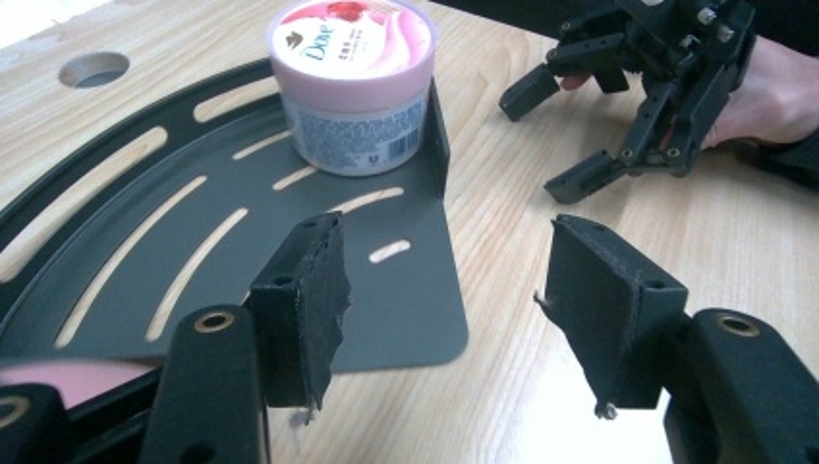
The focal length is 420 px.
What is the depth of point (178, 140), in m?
0.265
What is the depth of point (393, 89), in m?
0.221
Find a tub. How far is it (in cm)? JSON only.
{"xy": [350, 82], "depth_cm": 21.2}
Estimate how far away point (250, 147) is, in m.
0.279
